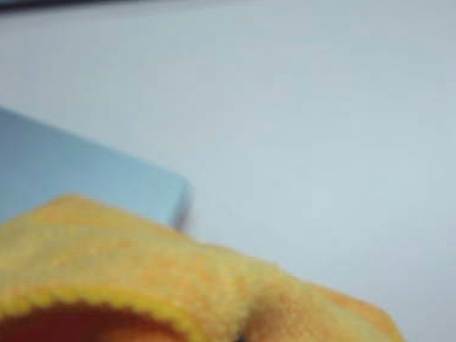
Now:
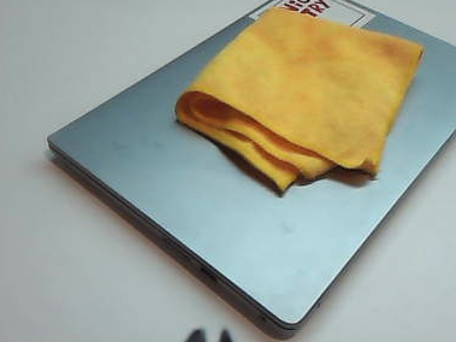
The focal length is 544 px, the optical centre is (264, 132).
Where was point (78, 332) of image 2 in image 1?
out of view
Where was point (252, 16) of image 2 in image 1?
out of view
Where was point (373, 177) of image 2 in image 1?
out of view
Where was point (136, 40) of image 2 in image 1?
out of view
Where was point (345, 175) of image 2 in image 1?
out of view
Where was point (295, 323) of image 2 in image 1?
out of view
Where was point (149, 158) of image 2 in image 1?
out of view
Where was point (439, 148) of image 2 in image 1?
out of view
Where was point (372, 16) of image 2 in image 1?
out of view
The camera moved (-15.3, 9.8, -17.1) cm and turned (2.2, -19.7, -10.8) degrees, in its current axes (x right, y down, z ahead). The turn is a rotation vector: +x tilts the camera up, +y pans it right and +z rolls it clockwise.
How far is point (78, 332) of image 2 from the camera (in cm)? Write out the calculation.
In image 1: out of view, so can't triangulate
Estimated depth: about 31.9 cm
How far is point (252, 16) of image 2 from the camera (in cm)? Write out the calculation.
In image 1: out of view, so can't triangulate
Estimated depth: about 52.6 cm
